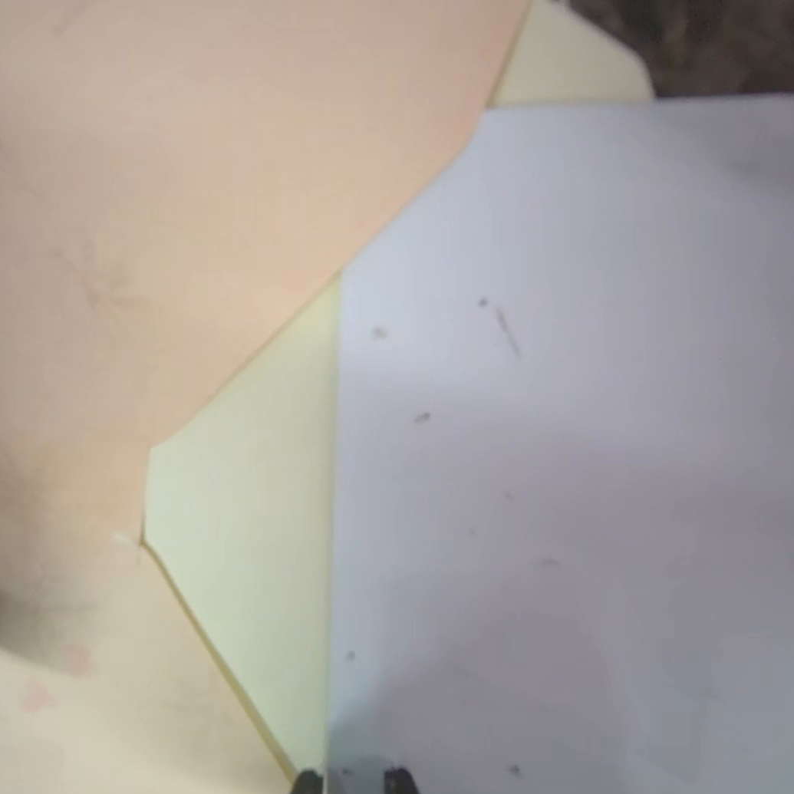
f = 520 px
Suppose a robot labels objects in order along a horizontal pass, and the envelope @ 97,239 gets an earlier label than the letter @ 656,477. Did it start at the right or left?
left
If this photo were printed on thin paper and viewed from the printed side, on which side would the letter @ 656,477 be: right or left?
right
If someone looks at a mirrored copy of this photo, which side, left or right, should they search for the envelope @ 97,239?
right
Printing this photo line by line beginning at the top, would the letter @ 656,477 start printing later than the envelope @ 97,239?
yes
